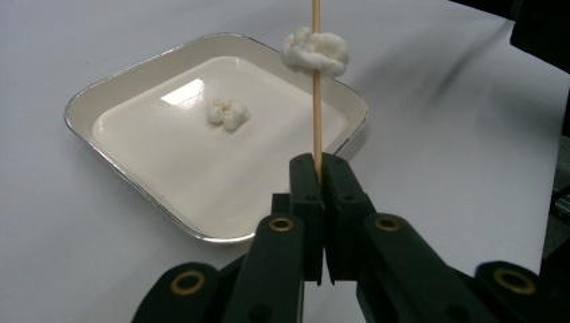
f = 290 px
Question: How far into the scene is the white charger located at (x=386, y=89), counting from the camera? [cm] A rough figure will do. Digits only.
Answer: Not in the image

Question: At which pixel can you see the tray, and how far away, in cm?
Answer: (x=183, y=164), 17 cm

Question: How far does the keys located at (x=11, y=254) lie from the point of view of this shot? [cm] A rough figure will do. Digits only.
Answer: No keys in this image

